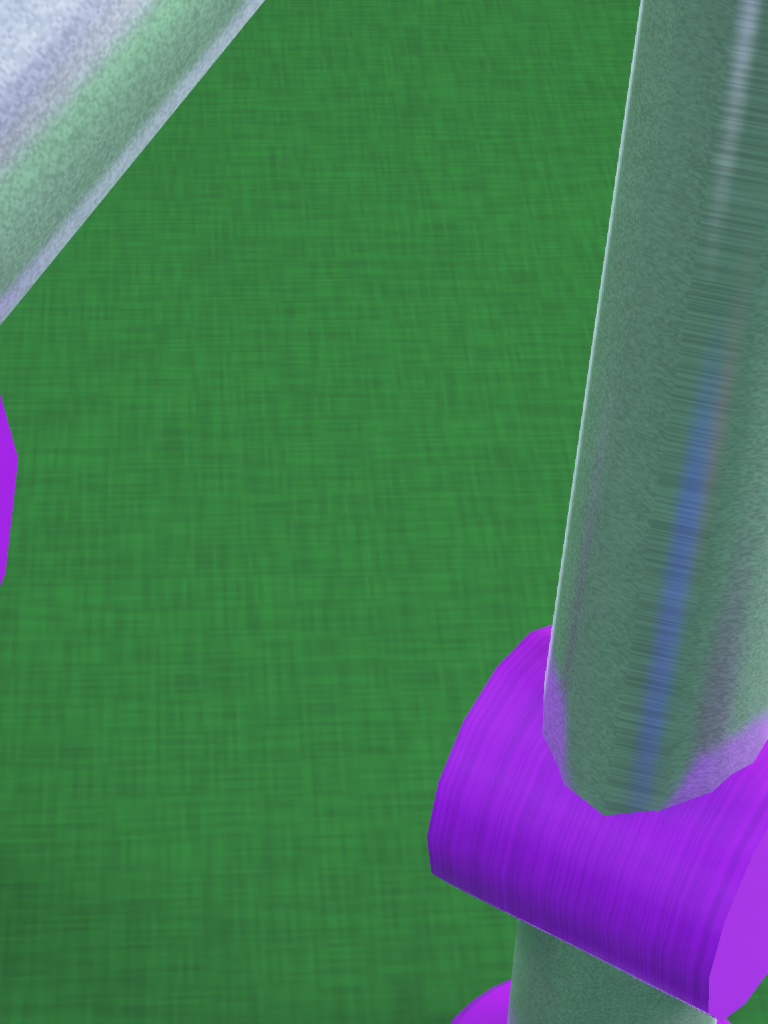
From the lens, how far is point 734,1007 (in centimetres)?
83.5

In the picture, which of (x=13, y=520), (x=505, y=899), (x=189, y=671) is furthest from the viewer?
(x=13, y=520)

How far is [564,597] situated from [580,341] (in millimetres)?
591

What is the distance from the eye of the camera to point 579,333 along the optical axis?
4.486 feet

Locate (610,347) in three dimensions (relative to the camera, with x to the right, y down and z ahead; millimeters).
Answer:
(63, -46, 727)

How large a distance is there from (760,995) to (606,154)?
63.7 centimetres

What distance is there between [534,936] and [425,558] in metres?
0.381

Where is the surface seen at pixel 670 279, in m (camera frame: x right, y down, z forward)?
(0.077, -0.062, 0.697)

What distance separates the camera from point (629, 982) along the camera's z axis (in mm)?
842

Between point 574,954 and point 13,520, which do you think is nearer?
point 574,954

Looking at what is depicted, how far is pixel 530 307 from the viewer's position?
4.543 feet

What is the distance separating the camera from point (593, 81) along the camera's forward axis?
158.0cm

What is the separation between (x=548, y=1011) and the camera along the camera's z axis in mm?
867

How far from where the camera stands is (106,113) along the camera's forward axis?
0.418 m

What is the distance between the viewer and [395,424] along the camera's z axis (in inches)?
51.12

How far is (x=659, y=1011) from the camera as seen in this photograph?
85.3 cm

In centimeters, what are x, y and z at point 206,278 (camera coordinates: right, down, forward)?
(-9.6, -12.6, 139.5)

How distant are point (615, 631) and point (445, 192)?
2.430ft

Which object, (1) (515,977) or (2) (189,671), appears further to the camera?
(2) (189,671)

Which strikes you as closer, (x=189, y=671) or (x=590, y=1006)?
(x=590, y=1006)

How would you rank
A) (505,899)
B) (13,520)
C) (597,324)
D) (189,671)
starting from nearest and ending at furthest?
(597,324), (505,899), (189,671), (13,520)

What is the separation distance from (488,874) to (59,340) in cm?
59.1

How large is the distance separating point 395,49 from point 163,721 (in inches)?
24.30
